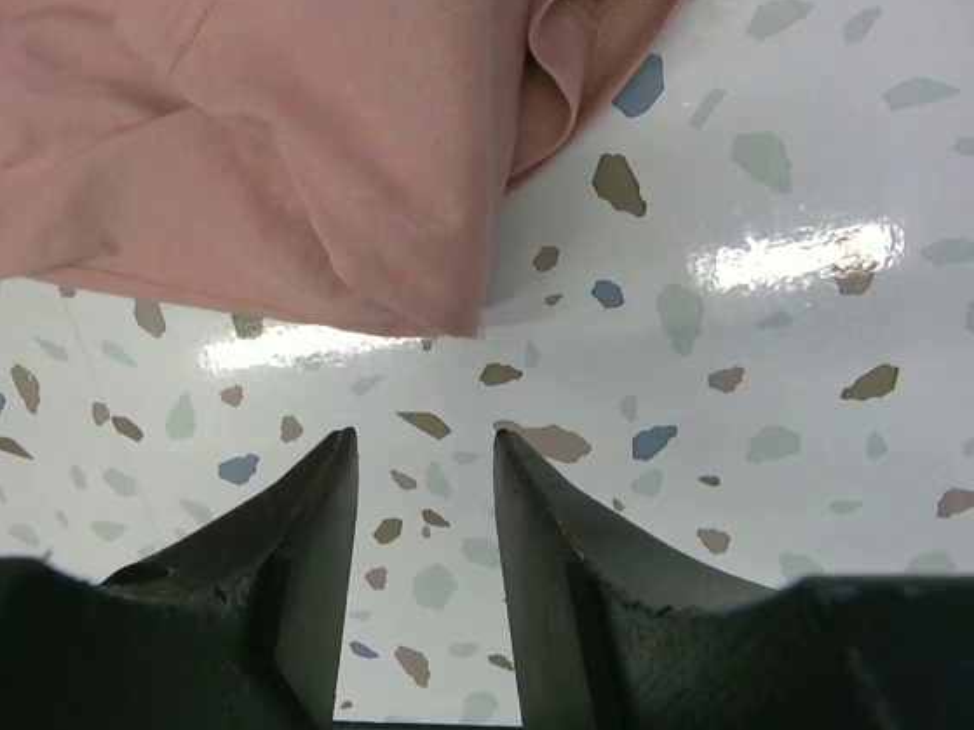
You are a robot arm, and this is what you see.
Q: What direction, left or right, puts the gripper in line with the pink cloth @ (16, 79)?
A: left
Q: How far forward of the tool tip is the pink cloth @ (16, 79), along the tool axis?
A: 133 mm
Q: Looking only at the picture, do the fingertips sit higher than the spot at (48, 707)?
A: yes
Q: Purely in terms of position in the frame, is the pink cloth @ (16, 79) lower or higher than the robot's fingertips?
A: higher
